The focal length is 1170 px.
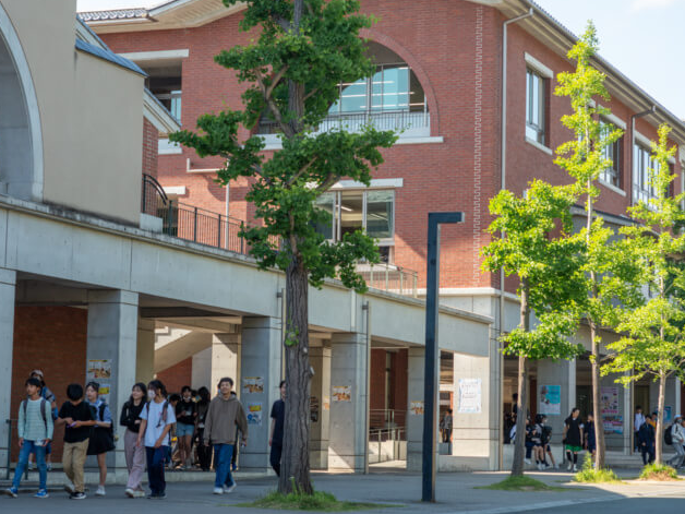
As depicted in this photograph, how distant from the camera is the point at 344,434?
27.2 m

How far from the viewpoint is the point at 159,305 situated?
910 inches

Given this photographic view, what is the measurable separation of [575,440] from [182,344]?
36.3ft

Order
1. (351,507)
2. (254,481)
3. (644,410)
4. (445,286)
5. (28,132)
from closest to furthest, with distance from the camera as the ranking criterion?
(351,507), (28,132), (254,481), (445,286), (644,410)

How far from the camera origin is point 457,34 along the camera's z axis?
33.8 metres

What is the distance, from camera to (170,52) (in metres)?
37.1

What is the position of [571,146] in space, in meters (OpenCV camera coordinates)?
(5.41, -2.61, 27.67)

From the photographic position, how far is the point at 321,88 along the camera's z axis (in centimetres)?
1693

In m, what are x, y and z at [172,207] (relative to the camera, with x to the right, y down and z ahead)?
(-3.41, -0.99, 23.64)

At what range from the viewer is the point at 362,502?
55.2 feet

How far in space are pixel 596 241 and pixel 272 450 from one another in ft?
38.8

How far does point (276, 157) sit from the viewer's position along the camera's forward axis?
1602 centimetres

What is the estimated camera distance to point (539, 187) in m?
23.6

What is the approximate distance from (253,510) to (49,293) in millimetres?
8079

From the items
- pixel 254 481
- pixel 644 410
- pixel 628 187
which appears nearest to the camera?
pixel 254 481

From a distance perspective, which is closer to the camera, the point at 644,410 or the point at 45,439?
the point at 45,439

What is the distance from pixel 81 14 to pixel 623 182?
19803 mm

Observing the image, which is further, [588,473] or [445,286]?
[445,286]

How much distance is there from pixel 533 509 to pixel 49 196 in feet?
29.8

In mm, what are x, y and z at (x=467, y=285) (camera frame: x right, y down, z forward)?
(3560, 808, 33369)

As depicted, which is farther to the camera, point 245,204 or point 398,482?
point 245,204

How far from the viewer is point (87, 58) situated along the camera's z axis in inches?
797

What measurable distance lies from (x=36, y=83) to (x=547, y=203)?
10.2 metres
